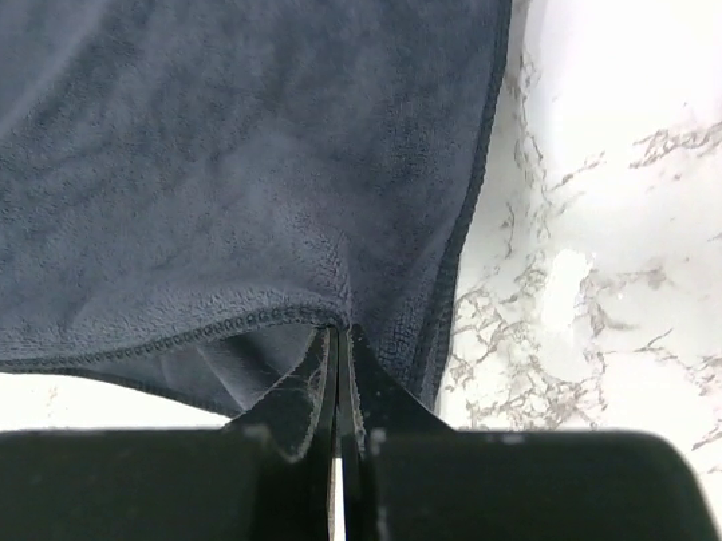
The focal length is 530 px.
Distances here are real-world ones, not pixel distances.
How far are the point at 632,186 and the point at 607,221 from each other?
0.056ft

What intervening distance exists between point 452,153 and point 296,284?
0.10m

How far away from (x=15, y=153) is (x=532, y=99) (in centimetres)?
24.7

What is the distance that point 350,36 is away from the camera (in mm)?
227

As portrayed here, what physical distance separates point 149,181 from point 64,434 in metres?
0.23

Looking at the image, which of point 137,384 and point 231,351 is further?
point 137,384

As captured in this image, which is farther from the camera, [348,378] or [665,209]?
[665,209]

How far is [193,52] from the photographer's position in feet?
0.79

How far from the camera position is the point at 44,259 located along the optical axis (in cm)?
22.9

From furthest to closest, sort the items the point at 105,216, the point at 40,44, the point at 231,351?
1. the point at 40,44
2. the point at 105,216
3. the point at 231,351

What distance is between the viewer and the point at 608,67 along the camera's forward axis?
8.39 inches

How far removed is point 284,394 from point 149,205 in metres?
0.17

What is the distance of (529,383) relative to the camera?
240 millimetres

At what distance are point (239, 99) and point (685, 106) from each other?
18.7cm

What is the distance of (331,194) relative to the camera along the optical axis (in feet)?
0.68

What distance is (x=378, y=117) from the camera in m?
0.22

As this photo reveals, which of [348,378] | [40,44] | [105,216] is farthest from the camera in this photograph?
[40,44]

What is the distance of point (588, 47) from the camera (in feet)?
0.70

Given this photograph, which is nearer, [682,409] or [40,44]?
[682,409]

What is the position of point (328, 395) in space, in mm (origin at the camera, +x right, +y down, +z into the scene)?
(-6, 22, 94)

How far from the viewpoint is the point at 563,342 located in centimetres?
23.4

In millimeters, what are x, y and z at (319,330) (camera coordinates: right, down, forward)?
(-11, 15, 137)

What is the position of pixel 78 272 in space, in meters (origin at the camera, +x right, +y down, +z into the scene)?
(-0.122, 0.001, 0.222)
